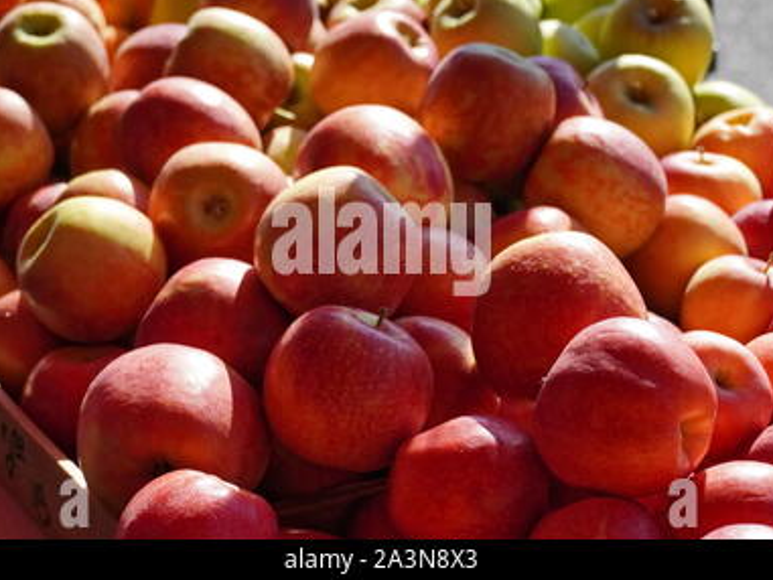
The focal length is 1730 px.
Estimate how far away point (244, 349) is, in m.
0.81
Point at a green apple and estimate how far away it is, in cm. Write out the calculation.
Location: (662, 27)
Opposite edges: (611, 13), (713, 41)
Apparent span = √((713 − 611)² + (41 − 13)²) = 106 px
True span ≈ 7.1 cm
Depth = focal length × true span / apparent span = 1730 × 7.1 / 106 = 115.9 cm
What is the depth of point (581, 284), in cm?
76.7
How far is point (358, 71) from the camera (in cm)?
99.5
